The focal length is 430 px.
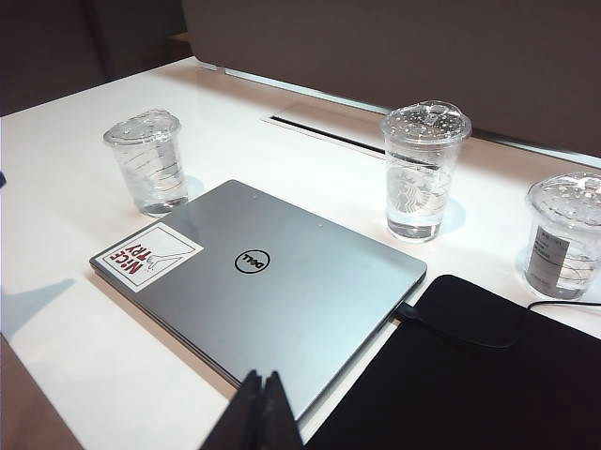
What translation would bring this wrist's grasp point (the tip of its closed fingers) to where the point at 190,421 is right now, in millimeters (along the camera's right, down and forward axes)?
(-87, 127, 260)

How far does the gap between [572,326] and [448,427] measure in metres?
0.178

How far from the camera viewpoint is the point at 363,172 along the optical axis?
0.675 metres

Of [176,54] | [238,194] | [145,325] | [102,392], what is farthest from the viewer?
[176,54]

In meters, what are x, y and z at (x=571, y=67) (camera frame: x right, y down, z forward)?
(0.369, -0.217, 0.594)

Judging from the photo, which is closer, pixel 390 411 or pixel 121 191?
pixel 390 411

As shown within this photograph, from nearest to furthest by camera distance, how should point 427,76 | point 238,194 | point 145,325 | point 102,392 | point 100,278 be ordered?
point 102,392, point 145,325, point 100,278, point 238,194, point 427,76

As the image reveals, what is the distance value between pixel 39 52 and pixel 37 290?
168.5 cm

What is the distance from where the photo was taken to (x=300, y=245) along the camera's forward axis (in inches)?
19.91

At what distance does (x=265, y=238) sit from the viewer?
52.0cm

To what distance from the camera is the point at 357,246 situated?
0.498 m

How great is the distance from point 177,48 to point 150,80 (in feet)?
4.673

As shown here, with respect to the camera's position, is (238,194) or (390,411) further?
(238,194)

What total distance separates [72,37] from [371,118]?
5.442ft

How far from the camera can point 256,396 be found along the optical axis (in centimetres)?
9.4

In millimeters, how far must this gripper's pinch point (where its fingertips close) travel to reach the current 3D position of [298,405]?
272

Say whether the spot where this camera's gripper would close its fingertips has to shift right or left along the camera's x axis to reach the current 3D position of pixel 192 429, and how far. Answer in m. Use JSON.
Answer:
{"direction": "left", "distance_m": 0.083}

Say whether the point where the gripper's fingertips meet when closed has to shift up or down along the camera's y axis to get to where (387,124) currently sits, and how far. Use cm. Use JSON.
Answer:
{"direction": "up", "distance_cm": 14.8}

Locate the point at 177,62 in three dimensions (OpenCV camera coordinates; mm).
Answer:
(-368, -462, 1226)

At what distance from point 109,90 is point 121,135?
62.6 cm

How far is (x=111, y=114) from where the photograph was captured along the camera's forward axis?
0.927 m

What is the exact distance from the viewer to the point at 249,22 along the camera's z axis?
0.953 metres

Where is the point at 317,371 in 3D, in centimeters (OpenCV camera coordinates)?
(1.0, 12.7, 36.7)

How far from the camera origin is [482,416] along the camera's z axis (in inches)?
13.43

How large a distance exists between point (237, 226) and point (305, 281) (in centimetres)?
13.7

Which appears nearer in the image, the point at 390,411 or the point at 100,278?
the point at 390,411

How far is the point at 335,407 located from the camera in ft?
1.151
